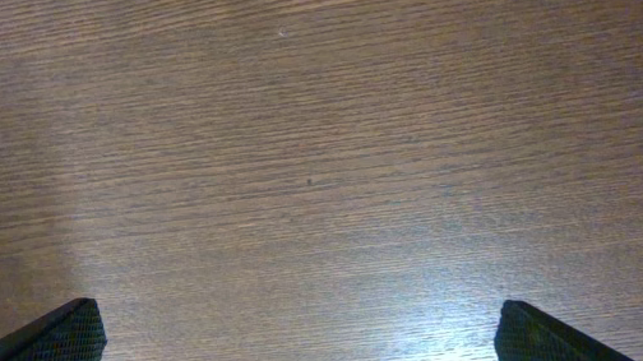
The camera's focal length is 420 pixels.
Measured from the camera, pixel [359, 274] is 22.6 centimetres away.
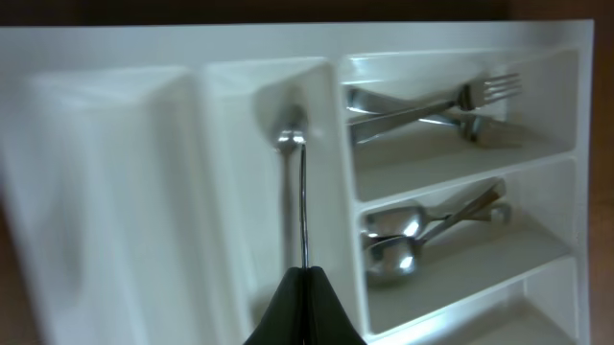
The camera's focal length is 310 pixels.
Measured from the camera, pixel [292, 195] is 24.5 centimetres away.
